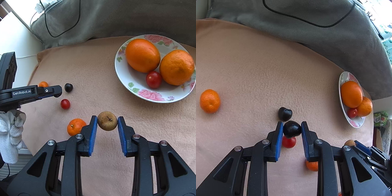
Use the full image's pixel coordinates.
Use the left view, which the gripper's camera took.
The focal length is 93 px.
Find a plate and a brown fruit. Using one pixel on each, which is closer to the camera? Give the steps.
Plate: at (121, 70), depth: about 17.6 cm
Brown fruit: at (107, 123), depth: about 11.3 cm
Compare the depths: 11.3 < 17.6
Closer to the camera: brown fruit
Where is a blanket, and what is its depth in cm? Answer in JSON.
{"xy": [151, 120], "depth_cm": 14.7}
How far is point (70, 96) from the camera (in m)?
0.228
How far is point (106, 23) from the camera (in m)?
0.183
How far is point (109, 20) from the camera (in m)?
0.173
